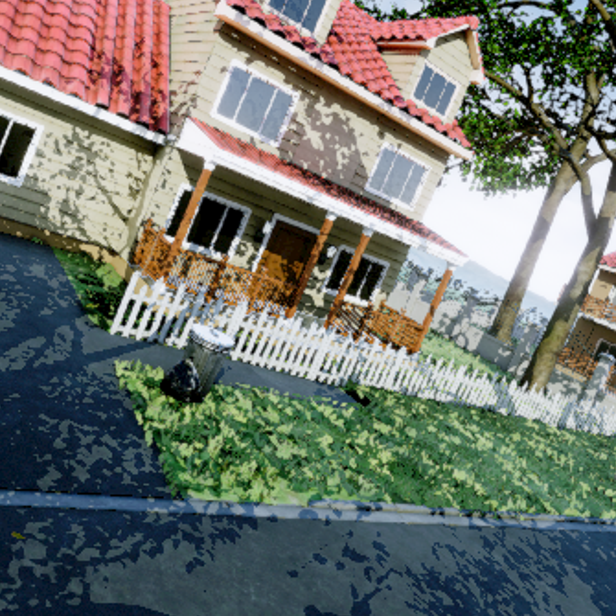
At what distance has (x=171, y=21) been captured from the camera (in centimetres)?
1440

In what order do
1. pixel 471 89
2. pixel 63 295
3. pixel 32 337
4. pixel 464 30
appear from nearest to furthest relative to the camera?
pixel 32 337 → pixel 63 295 → pixel 464 30 → pixel 471 89

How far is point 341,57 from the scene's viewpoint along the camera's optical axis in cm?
1376

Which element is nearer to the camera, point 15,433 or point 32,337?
point 15,433

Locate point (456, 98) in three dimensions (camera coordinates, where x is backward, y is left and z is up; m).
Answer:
(-16.36, -4.17, 6.02)

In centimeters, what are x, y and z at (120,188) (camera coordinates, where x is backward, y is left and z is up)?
(-1297, 435, 280)

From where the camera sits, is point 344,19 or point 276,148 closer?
point 276,148

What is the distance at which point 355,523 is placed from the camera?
772 centimetres

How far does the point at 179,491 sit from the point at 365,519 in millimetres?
2587

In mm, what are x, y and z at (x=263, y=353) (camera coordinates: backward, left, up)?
(-11514, 898, -789)

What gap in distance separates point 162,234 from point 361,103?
6.34 meters

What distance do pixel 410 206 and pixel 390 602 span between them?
12.2m

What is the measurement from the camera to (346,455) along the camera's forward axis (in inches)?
364

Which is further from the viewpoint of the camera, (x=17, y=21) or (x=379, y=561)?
(x=17, y=21)

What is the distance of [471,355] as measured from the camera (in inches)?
1039

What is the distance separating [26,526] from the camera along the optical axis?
495cm

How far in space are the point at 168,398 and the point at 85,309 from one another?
116 inches

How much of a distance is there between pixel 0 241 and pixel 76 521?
7940 millimetres

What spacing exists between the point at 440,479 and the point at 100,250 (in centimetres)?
858

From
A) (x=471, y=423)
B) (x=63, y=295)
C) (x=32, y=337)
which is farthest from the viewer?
(x=471, y=423)

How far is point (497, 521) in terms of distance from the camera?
991cm

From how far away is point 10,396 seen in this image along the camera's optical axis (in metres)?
6.46

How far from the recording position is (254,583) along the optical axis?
5678 millimetres
